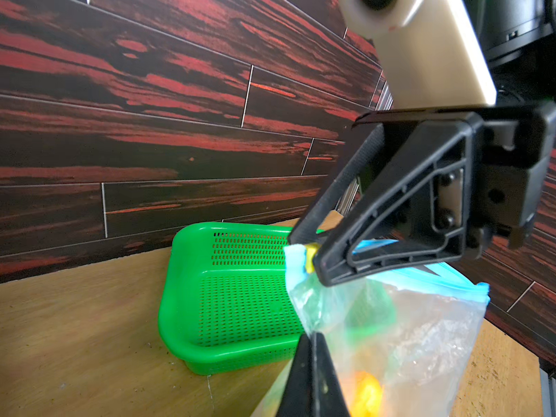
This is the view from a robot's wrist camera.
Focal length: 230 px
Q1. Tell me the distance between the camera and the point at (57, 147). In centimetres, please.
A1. 35.1

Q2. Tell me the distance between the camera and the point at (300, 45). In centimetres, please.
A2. 49.8

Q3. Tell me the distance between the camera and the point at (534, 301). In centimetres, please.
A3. 52.4

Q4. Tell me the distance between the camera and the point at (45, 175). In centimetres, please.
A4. 36.0

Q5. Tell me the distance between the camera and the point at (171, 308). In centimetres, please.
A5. 31.2

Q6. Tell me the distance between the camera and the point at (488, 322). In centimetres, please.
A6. 56.6

